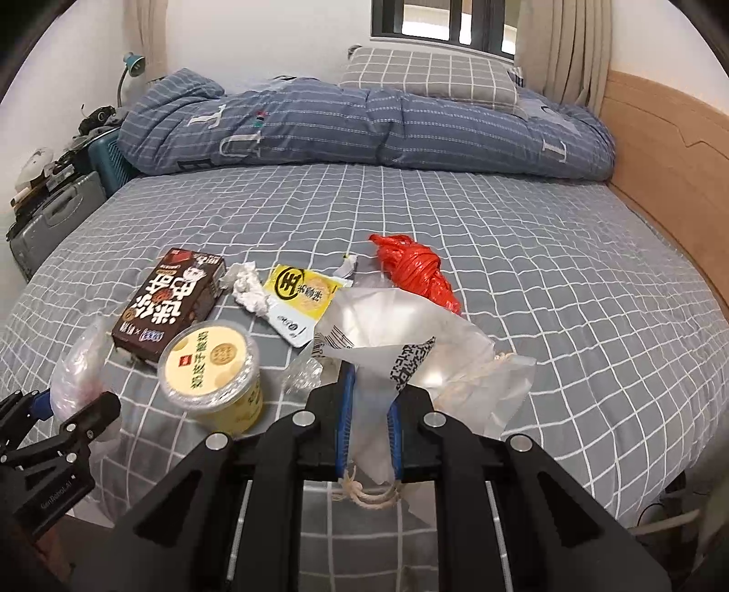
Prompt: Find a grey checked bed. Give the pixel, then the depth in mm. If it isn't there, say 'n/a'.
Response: (546, 273), 377 millimeters

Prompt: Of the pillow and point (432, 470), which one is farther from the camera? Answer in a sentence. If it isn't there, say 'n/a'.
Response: Of point (432, 470) and the pillow, the camera is farther from the pillow.

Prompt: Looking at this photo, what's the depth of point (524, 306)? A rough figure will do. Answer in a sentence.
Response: The distance between the lens and point (524, 306) is 329 millimeters.

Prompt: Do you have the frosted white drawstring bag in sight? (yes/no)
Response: yes

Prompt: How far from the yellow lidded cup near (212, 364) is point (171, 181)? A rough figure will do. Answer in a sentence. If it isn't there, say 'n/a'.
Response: Point (171, 181) and the yellow lidded cup near (212, 364) sit about 866 millimeters from each other.

